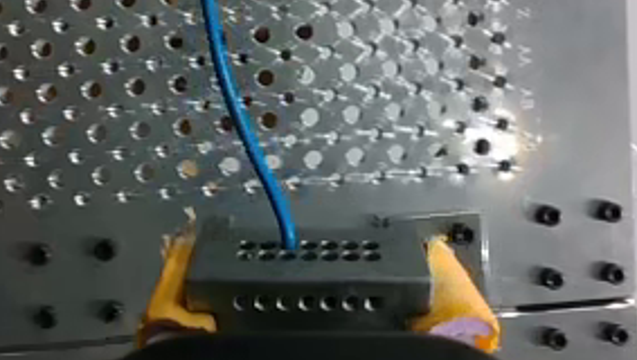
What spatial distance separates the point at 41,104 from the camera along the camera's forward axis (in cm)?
30.9

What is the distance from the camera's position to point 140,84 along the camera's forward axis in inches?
12.39

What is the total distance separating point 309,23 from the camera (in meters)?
0.313

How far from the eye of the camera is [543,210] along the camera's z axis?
328mm

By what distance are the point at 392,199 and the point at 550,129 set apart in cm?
8.2

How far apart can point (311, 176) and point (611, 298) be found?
15.8cm

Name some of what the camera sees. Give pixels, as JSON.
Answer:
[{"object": "grey connector", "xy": [309, 275]}]

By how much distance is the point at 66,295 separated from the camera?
32.0 cm

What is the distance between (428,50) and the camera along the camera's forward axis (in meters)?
0.318

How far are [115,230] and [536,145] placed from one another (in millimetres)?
204

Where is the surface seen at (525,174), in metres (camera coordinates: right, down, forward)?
(0.099, -0.003, 0.328)

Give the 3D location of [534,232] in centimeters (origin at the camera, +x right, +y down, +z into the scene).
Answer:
(10.4, 2.5, 33.1)

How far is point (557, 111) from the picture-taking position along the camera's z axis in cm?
32.5

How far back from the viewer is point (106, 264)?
0.319 m
